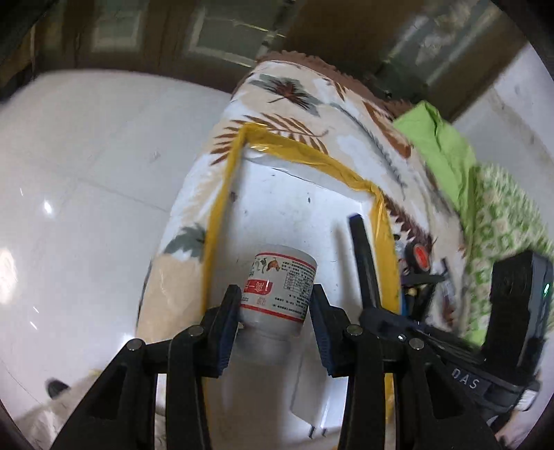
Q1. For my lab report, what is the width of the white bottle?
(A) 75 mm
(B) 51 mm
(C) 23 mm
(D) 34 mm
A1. (D) 34 mm

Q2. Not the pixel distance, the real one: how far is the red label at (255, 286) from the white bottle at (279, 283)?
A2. 14 mm

